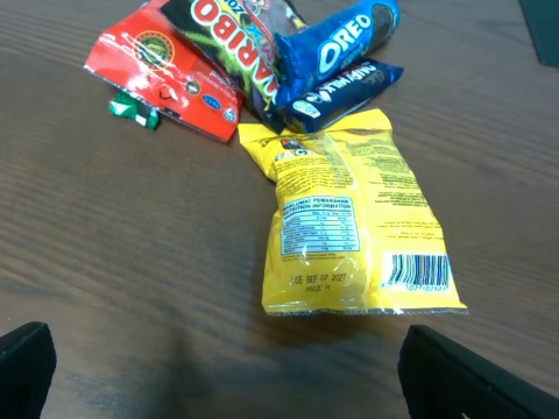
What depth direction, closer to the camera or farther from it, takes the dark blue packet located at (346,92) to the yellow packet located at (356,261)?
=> closer
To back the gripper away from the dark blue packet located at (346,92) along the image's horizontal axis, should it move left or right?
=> left
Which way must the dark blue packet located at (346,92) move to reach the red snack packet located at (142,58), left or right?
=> left
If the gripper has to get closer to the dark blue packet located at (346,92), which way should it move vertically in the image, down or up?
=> up
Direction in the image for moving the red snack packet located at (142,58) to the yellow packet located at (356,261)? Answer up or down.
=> down
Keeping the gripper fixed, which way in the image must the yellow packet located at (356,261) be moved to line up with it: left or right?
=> left
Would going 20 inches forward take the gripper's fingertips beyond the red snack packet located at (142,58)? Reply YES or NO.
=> YES
